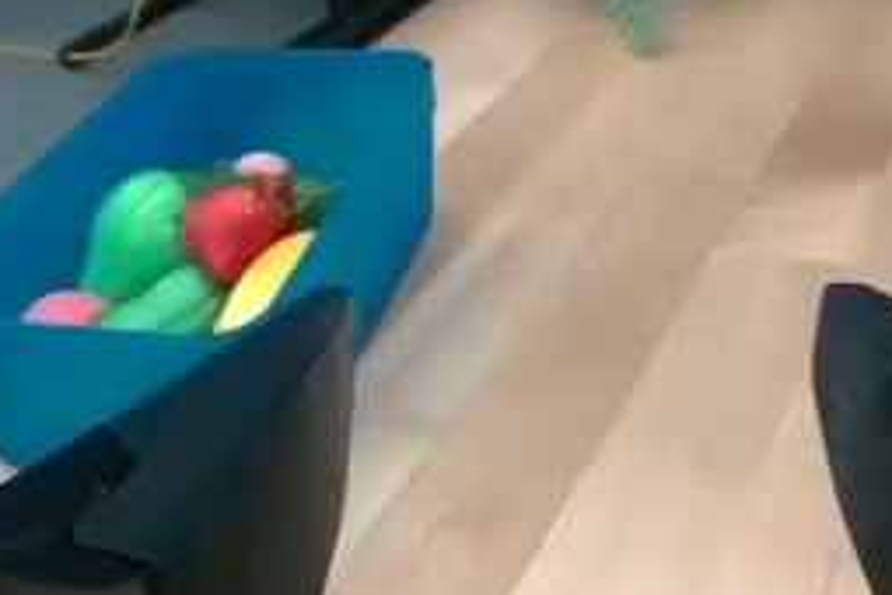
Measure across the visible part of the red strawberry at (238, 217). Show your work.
Real size ≈ 3.2 cm
Edges: (196, 257), (265, 193)
Size in the image = √((265 − 196)² + (257 − 193)²) = 94 px
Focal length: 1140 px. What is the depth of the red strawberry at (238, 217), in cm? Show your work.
Depth = focal length × real size ÷ size in the image = 1140 × 3.2 ÷ 94 = 38.8 cm
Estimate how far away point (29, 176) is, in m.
0.397
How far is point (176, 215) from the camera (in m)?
0.406
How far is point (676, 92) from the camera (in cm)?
54.1
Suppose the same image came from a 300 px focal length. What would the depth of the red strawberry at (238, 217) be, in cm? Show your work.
Depth = focal length × real size ÷ size in the image = 300 × 3.2 ÷ 94 = 10.2 cm
